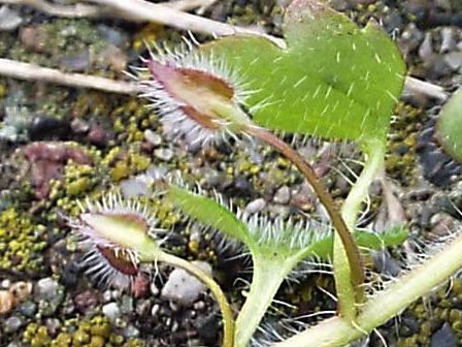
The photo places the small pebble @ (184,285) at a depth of 98 mm.
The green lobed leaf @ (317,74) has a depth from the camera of 91 mm.
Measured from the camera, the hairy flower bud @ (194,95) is 88 mm away.
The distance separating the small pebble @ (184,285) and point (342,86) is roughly 16 mm.
